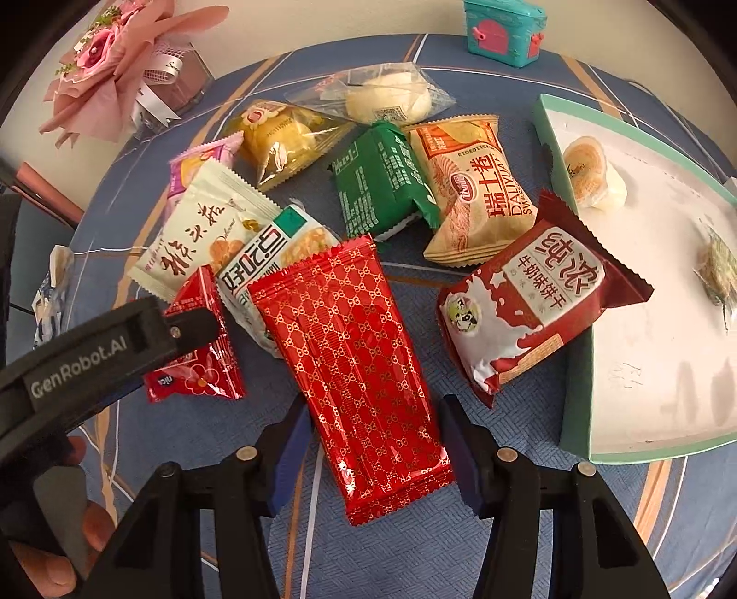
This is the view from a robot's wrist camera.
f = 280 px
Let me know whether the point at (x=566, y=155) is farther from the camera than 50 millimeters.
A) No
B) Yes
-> B) Yes
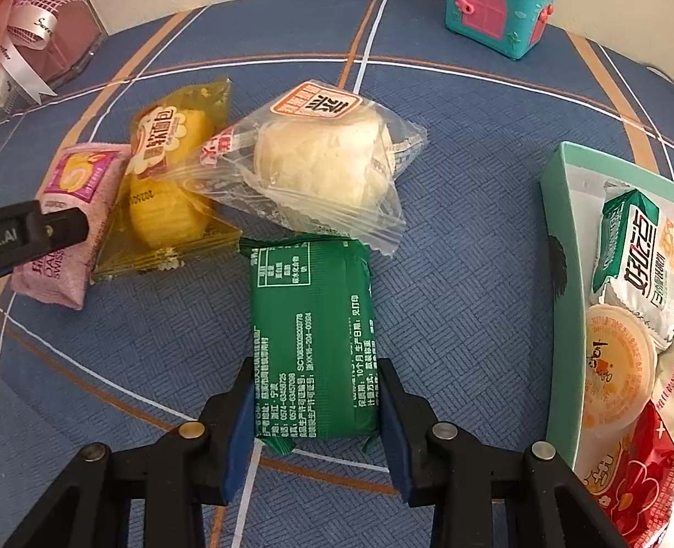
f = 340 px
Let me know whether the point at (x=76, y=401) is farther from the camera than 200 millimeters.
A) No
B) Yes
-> A) No
